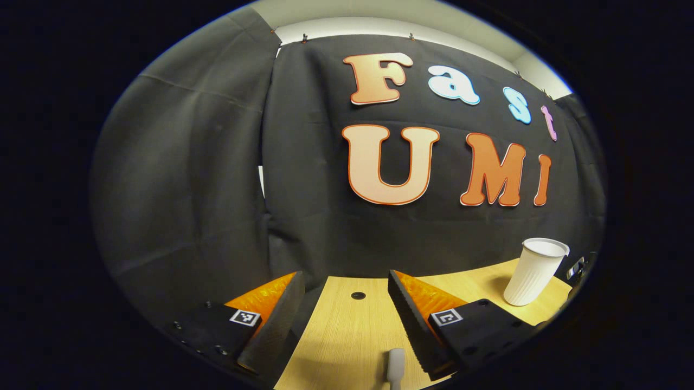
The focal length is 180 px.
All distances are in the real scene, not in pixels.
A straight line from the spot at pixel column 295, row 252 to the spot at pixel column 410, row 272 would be 48.9 centimeters long.
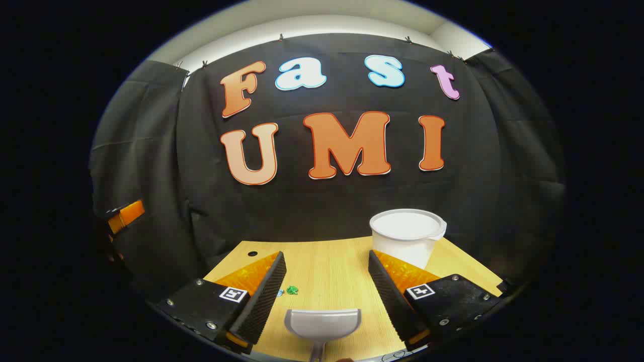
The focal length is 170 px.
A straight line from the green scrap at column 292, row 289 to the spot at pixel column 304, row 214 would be 41.0 centimeters long.
